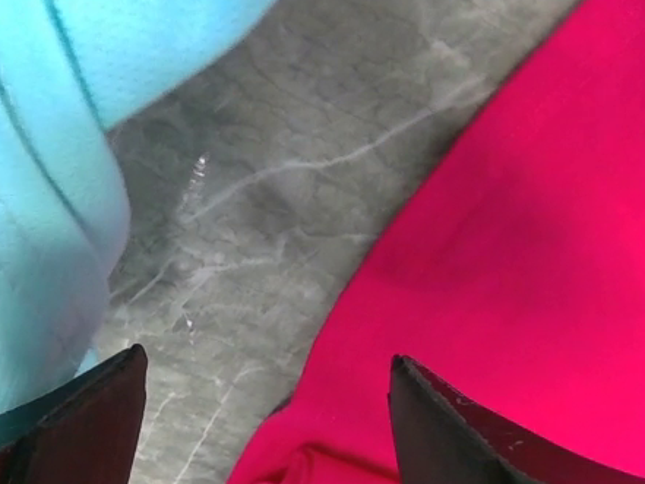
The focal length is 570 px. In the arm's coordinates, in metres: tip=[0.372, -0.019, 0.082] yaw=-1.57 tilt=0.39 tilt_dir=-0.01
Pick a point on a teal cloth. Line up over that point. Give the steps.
Teal cloth: at (16, 51)
Where the gripper would land: (274, 253)
Error right in the picture ≈ -0.030 m
Error up in the picture ≈ 0.079 m
Picture right, in the arm's axes = (cos(yaw), sin(yaw)) = (cos(-1.57), sin(-1.57)) = (0.001, -1.000)
Picture up, in the arm's axes = (-sin(yaw), cos(yaw)) = (1.000, 0.001)
Move = error right × picture right + error up × picture up = -0.030 × (0.001, -1.000) + 0.079 × (1.000, 0.001) = (0.079, 0.030) m
Target = tip + move = (0.372, -0.019) + (0.079, 0.030) = (0.451, 0.011) m
Length of the move = √(0.079² + 0.030²) = 0.085 m
Lined up before moving (within 0.02 m)? 0.085 ≥ 0.02, so no
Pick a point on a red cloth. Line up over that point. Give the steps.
Red cloth: at (569, 272)
Where the gripper would land: (274, 253)
Error right in the picture ≈ 0.109 m
Error up in the picture ≈ -0.004 m
Picture right, in the arm's axes = (cos(yaw), sin(yaw)) = (cos(-1.57), sin(-1.57)) = (0.001, -1.000)
Picture up, in the arm's axes = (-sin(yaw), cos(yaw)) = (1.000, 0.001)
Move = error right × picture right + error up × picture up = 0.109 × (0.001, -1.000) + (-0.004) × (1.000, 0.001) = (-0.004, -0.109) m
Target = tip + move = (0.372, -0.019) + (-0.004, -0.109) = (0.368, -0.128) m
Length of the move = √((-0.004)² + (-0.109)²) = 0.109 m
Lined up before moving (within 0.02 m)? 0.109 ≥ 0.02, so no
